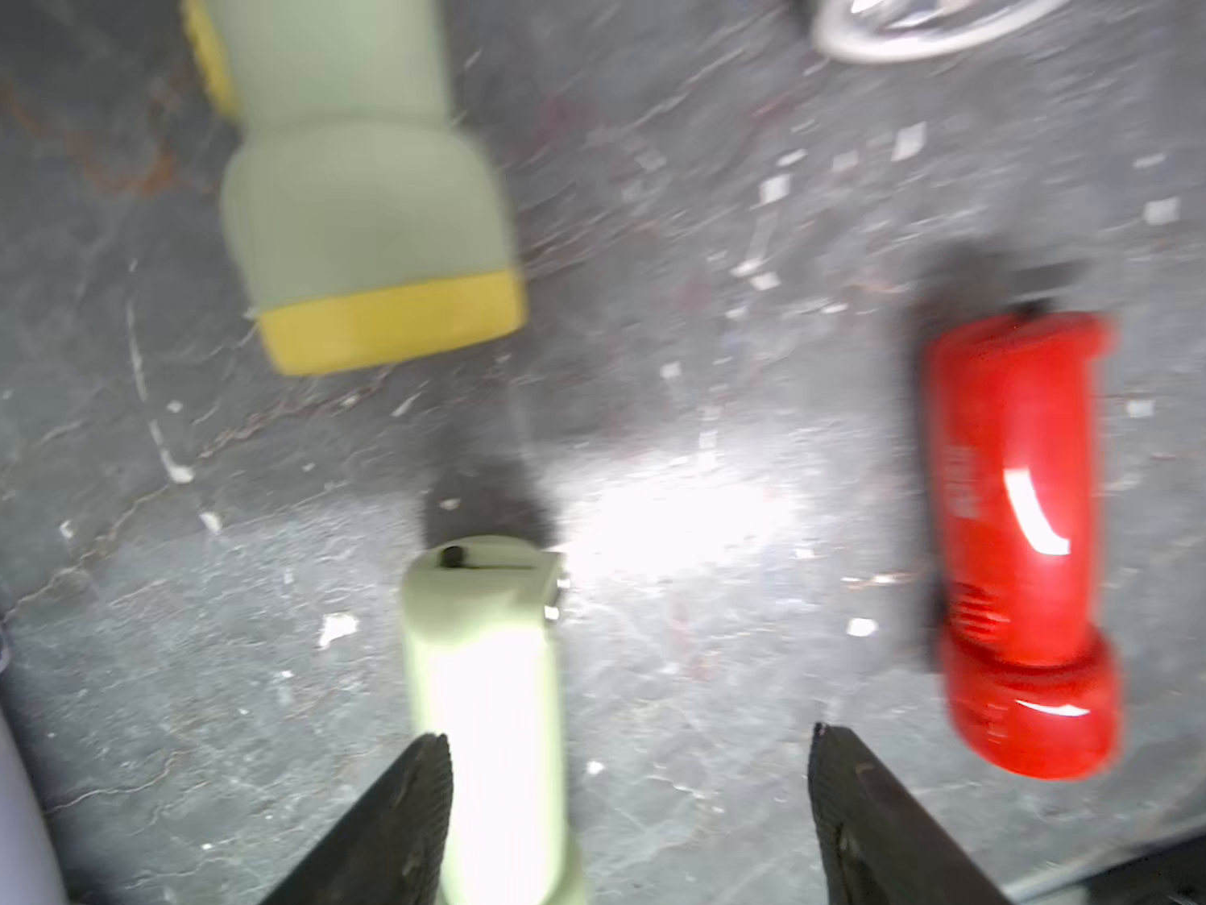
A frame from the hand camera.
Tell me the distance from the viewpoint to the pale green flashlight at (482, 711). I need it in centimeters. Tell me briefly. About 12.8 cm from the camera.
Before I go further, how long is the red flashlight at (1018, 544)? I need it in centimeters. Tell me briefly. About 12.3 cm.
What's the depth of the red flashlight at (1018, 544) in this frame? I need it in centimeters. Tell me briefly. I'd say 13.8 cm.
